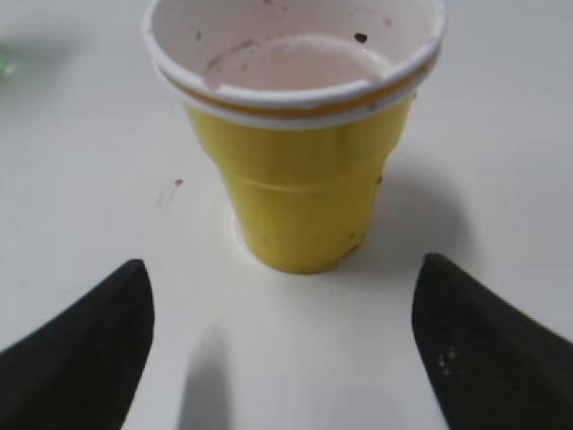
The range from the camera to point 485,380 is 3.4in.
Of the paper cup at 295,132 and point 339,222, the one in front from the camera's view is the paper cup at 295,132.
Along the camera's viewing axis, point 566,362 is 2.9in out.
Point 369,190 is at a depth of 5.4in.
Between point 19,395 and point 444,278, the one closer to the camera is point 19,395.
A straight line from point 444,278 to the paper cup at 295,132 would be 1.9in long.
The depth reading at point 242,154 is 4.3in.
